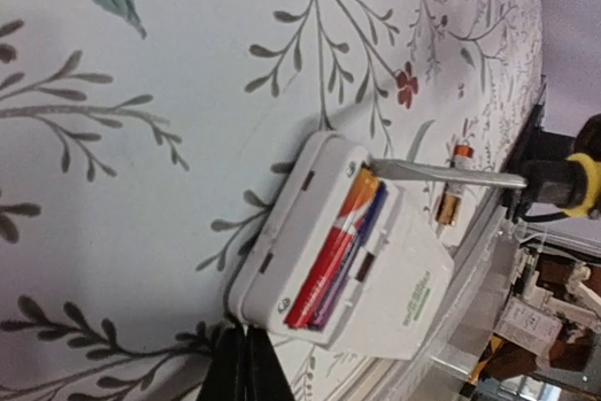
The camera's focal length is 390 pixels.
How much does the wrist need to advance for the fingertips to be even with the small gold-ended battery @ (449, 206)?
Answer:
3.5 in
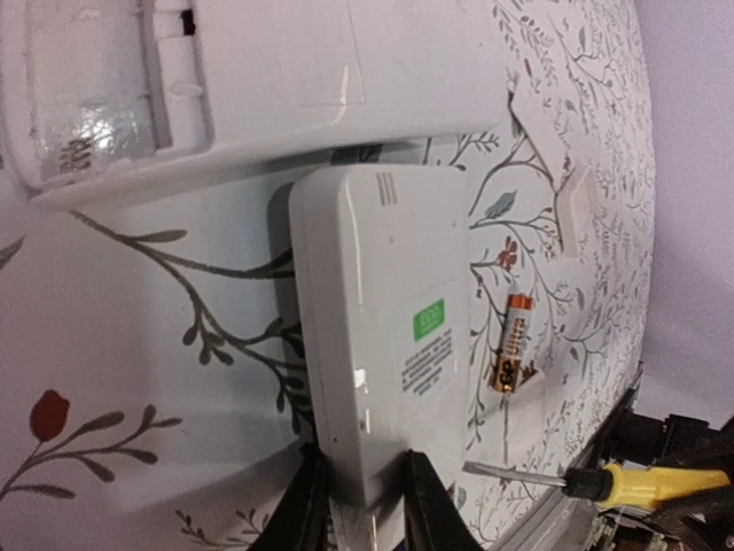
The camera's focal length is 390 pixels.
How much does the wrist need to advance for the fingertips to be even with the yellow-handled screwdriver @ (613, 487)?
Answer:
0.3 in
